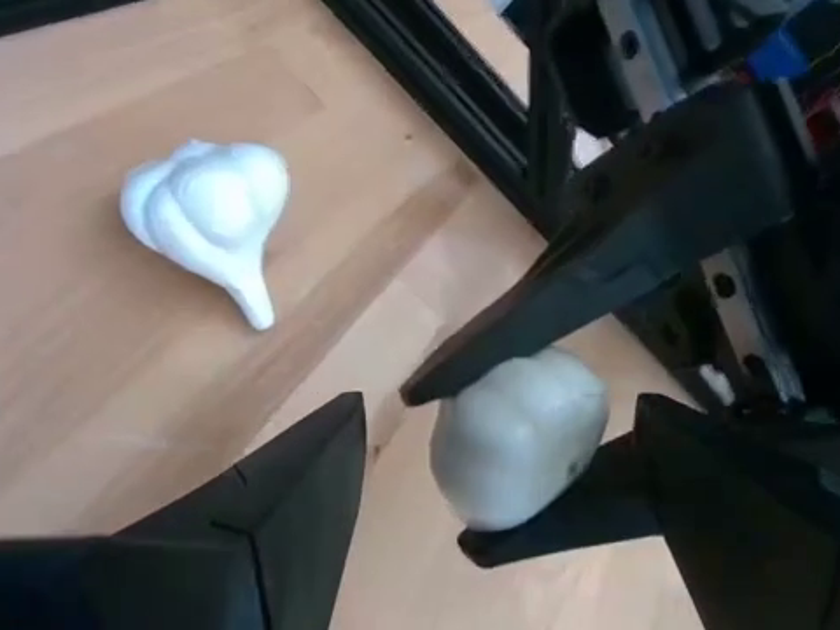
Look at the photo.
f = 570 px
The horizontal and vertical correction to target the garlic bulb at [203, 200] is 3.7 inches left and 1.0 inches up.
Along where the gripper points, the separation between its tips and the garlic bulb at [203, 200] is 4.0 inches.
